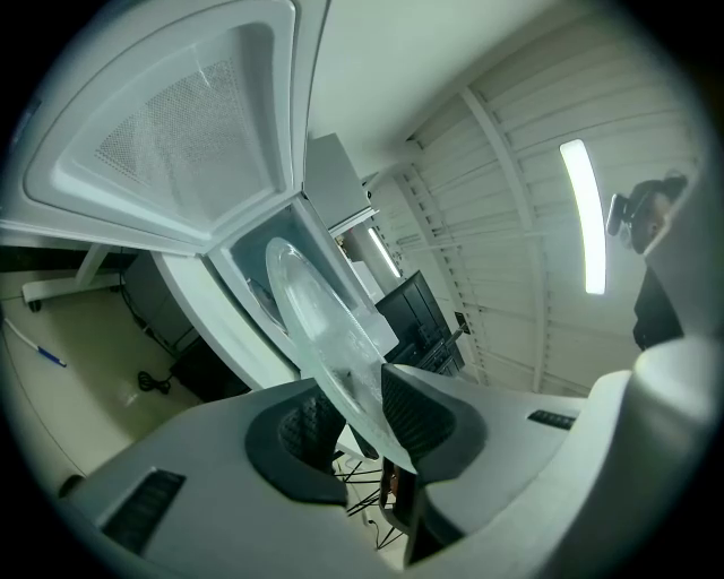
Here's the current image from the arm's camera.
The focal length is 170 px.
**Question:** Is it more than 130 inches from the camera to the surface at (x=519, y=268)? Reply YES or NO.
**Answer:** NO

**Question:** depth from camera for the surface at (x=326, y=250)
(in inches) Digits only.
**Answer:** 14.5

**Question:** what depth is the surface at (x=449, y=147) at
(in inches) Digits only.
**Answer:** 63.0

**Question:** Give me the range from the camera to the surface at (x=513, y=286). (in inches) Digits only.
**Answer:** 80.2

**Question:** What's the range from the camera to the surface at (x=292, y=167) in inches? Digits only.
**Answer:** 8.5

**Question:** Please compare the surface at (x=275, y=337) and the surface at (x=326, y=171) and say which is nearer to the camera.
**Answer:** surface at (x=275, y=337)

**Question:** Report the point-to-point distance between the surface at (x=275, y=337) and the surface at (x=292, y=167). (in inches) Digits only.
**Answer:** 13.3

